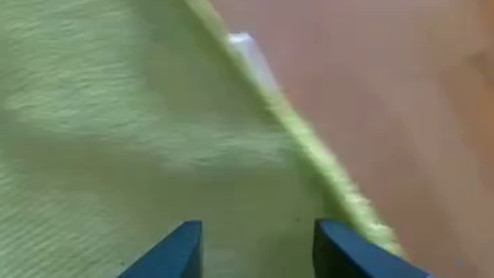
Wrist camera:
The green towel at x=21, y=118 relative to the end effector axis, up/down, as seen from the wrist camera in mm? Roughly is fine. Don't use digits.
twenty-four millimetres up
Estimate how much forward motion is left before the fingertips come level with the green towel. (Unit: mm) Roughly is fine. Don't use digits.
twenty-five millimetres
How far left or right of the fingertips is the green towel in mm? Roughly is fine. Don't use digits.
sixty-six millimetres to the left
